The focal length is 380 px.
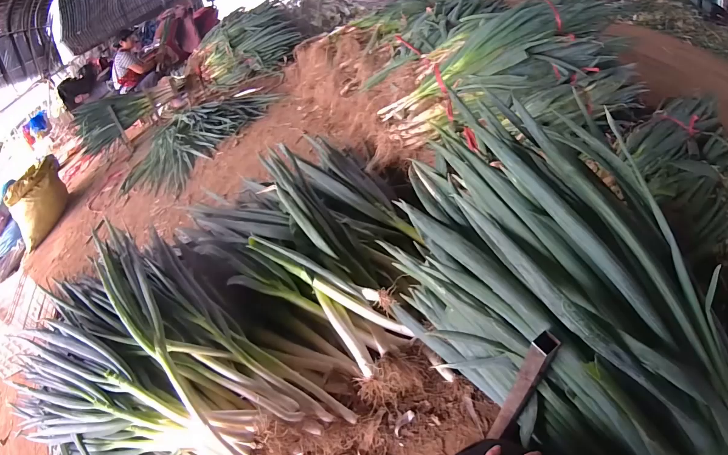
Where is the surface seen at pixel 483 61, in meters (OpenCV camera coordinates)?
(0.414, -0.604, 1.197)

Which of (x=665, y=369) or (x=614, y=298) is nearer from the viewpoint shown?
(x=665, y=369)

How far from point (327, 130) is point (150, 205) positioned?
109.4 centimetres

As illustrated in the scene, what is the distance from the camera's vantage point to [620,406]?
0.294 meters

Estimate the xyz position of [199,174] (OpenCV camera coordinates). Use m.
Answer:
(-0.923, -0.312, 1.952)

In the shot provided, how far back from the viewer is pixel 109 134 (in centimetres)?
275.5

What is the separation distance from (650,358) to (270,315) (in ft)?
2.798

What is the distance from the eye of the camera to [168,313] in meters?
0.807

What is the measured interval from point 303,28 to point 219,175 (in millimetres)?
2525

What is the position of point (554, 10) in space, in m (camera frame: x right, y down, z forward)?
(0.678, -0.822, 1.075)

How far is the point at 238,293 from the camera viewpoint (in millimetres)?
947

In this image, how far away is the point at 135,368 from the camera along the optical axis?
743mm

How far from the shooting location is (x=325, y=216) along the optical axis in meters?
1.029

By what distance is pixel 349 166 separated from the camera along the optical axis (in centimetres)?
139.1

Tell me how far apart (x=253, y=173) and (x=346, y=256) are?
1051 millimetres

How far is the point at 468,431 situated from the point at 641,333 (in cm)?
54.4

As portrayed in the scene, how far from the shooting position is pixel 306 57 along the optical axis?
2354 millimetres

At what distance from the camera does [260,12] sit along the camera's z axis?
309.3 cm

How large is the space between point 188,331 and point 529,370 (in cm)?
73.6
